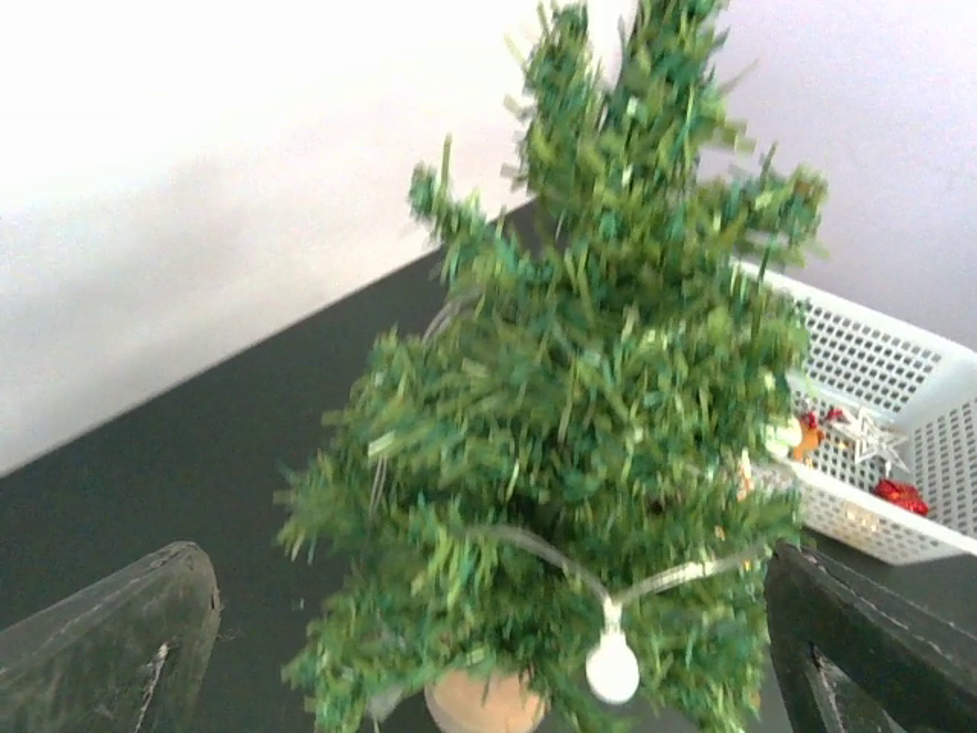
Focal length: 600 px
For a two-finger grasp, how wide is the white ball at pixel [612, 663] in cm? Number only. 1.5
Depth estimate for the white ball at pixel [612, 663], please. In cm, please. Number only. 17.7
